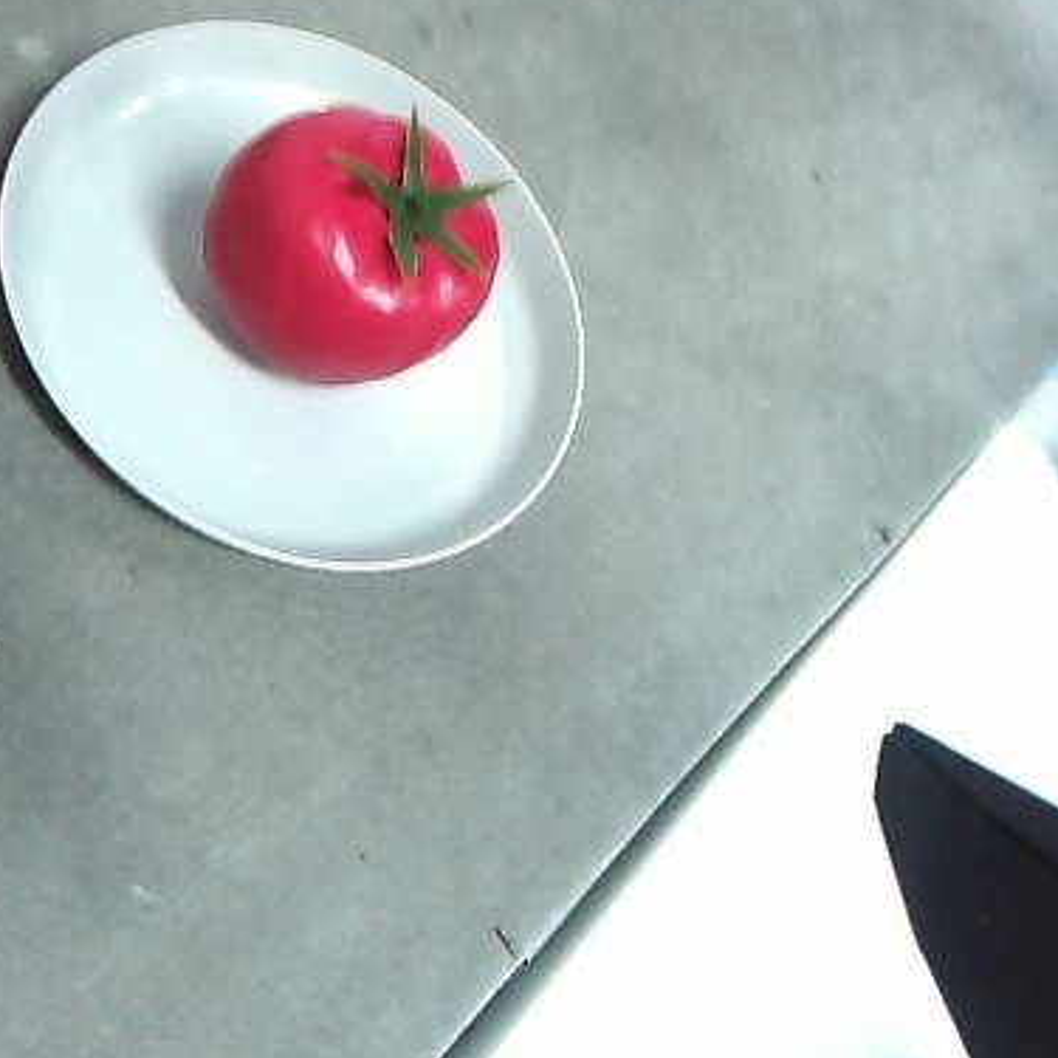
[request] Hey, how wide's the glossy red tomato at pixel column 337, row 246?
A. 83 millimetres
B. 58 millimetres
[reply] A
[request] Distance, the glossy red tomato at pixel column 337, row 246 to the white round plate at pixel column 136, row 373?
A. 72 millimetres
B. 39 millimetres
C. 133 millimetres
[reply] A
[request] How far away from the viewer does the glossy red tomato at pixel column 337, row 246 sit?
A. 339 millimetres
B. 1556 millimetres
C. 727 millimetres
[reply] A
